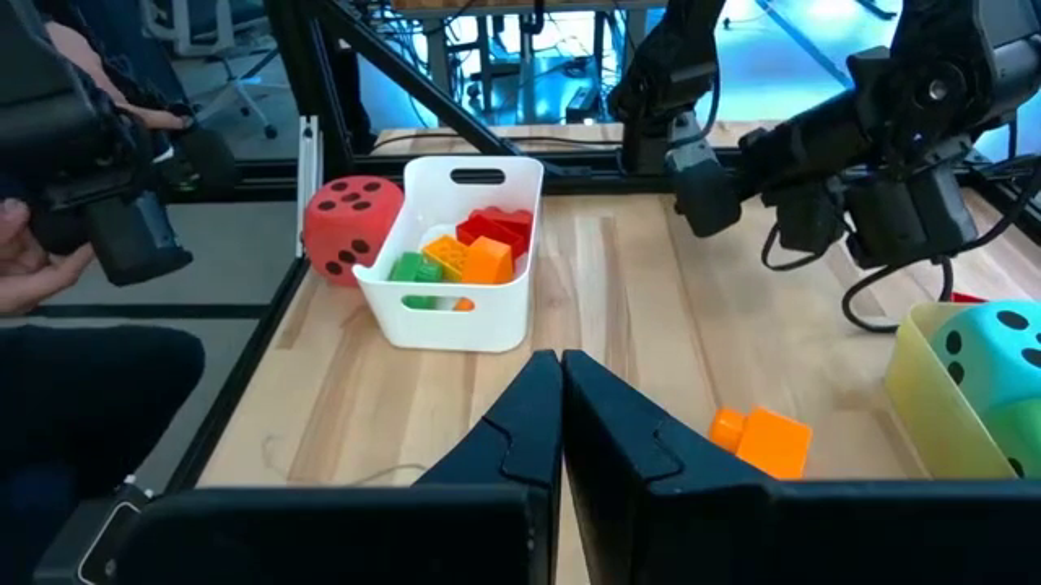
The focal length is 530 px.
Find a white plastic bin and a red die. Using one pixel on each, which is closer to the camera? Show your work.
White plastic bin: pixel (490, 327), depth ≈ 41.7 cm
Red die: pixel (355, 205), depth ≈ 47.6 cm
Depths: 41.7 < 47.6
Closer: white plastic bin
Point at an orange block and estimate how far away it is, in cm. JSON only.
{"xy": [765, 437], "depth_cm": 33.6}
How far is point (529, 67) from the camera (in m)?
2.687
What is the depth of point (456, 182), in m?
0.551
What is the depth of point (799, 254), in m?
0.517
